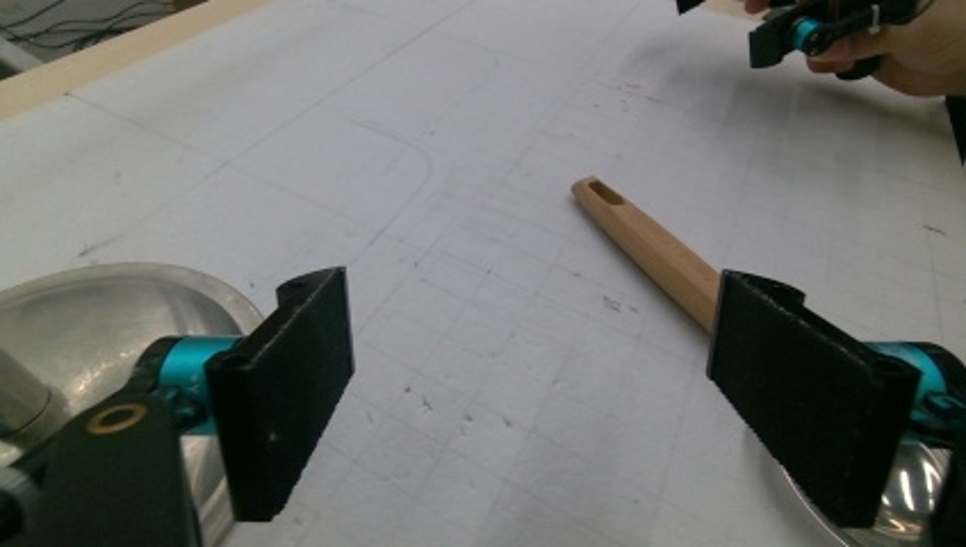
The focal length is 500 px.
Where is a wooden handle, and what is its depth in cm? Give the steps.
Pixel: (661, 256)
Endpoints: (636, 263), (666, 232)
Span in pixels = √((666 - 636)² + (263 - 232)²) = 43 px
Actual span ≈ 2.0 cm
Distance from the camera = focal length · actual span / span in pixels = 500 · 2.0 / 43 = 23.3 cm
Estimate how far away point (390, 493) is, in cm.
15.5
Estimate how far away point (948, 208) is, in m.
0.281
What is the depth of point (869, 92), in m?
0.381
